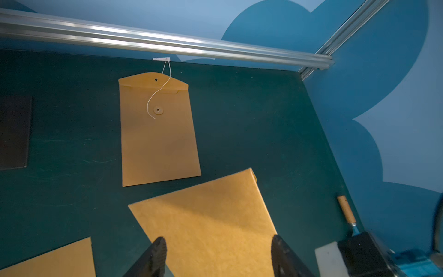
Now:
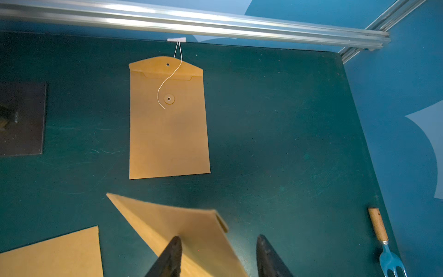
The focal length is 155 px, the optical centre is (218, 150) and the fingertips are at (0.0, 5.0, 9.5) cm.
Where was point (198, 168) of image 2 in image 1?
[190, 171]
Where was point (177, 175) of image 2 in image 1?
[170, 180]
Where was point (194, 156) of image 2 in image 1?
[185, 161]
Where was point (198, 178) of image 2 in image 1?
[190, 181]
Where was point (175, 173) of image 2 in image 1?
[169, 178]
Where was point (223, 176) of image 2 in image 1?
[213, 178]
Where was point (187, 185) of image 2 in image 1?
[179, 189]
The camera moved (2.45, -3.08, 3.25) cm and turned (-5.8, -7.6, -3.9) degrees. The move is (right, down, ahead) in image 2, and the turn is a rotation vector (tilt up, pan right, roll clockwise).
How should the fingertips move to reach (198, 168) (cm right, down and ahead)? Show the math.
Match in image 1: (190, 171)
Lens distortion: small
With the camera's turn undone = (190, 171) rotated by (5.8, 7.6, 3.9) degrees = (210, 154)
Shift in y = 154 - 168 = -14 px
Pixels from centre = 154 - 150 = 4 px
Depth = (focal length · move down - pixels from centre · move ahead) / shift = (155 · (-3.08) - 4 · 3.25) / (-14) = (-477.4 - 13) / (-14) = -490.4 / (-14) = 35.0 cm
Right of the camera ≈ -4.5 cm
Down from the camera ≈ 3.7 cm
From the fingertips = (right, down, depth) - fingertips = (-4.5, 3.7, 35.0) - (0.0, 5.0, 9.5) = (-4.5, -1.3, 25.5) cm
Between the fingers? no
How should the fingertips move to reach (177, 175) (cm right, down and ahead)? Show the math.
Match in image 1: (170, 180)
Lens distortion: small
With the camera's turn undone = (170, 180) rotated by (5.8, 7.6, 3.9) degrees = (191, 161)
Shift in x = 191 - 177 = 14 px
Pixels from centre = 191 - 218 = -27 px
Depth = (focal length · move right - pixels from centre · move ahead) / shift = (155 · 2.45 - (-27) · 3.25) / 14 = (379.75 - (-87.75)) / 14 = 467.5 / 14 = 33.4 cm
Right of the camera ≈ -8.8 cm
Down from the camera ≈ 5.1 cm
From the fingertips = (right, down, depth) - fingertips = (-8.8, 5.1, 33.4) - (0.0, 5.0, 9.5) = (-8.8, 0.1, 23.9) cm
Between the fingers? no
